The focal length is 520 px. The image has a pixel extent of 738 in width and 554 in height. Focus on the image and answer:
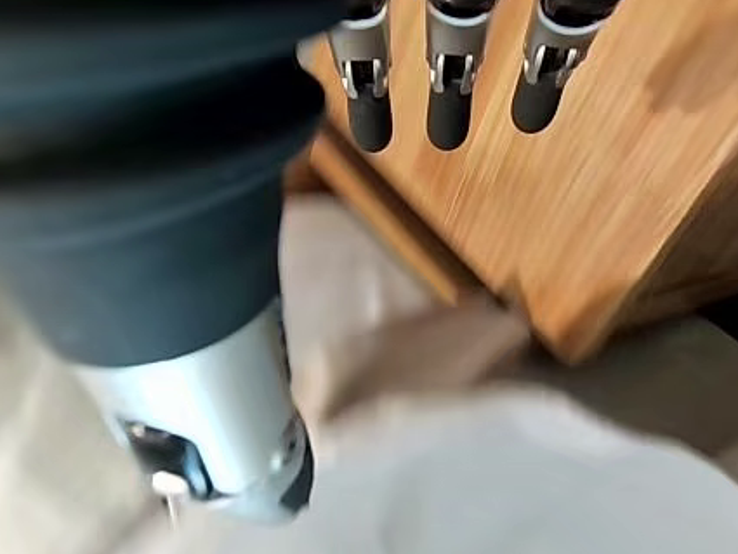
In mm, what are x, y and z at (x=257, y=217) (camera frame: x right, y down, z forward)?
(-13, -7, 62)

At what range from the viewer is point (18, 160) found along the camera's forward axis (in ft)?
0.16

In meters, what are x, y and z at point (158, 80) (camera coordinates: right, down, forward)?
(-0.018, -0.017, 0.047)

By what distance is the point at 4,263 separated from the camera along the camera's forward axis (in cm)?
5.6

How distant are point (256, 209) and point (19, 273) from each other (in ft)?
0.08

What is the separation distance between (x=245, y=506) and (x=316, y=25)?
0.230ft

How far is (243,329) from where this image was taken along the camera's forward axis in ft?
0.23

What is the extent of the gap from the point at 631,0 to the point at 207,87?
169 millimetres

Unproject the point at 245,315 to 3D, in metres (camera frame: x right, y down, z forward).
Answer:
(-0.015, 0.005, 0.068)

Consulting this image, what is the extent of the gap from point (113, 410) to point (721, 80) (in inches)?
7.35

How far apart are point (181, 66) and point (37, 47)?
0.034 ft

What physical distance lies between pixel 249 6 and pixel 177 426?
0.173 ft

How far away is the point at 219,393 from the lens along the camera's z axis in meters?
0.07

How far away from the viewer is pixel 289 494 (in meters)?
0.09

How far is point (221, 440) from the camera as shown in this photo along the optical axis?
2.99 inches

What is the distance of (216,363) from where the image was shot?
0.07 meters

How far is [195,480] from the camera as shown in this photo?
0.08m

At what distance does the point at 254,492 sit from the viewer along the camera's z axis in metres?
0.08
